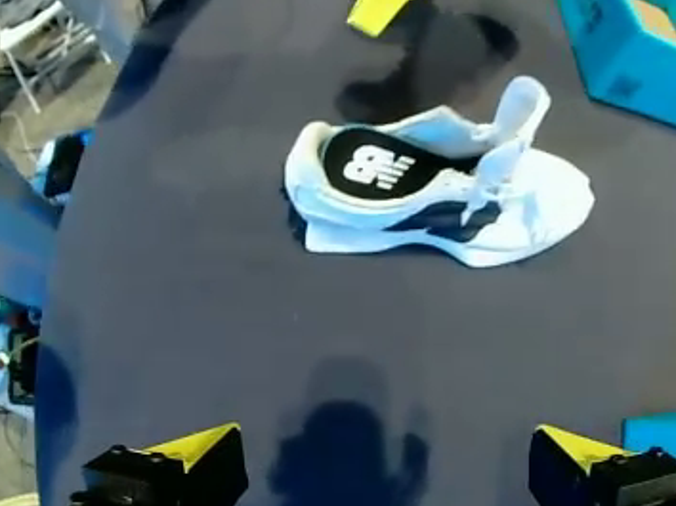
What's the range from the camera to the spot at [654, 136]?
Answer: 0.416 metres
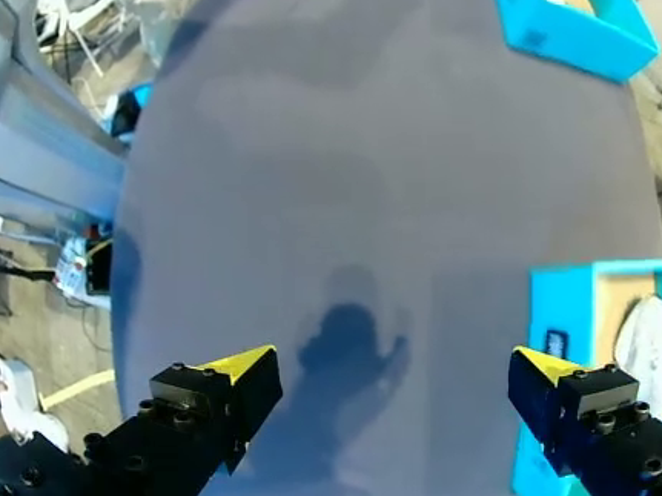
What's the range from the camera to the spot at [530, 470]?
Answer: 0.313 metres
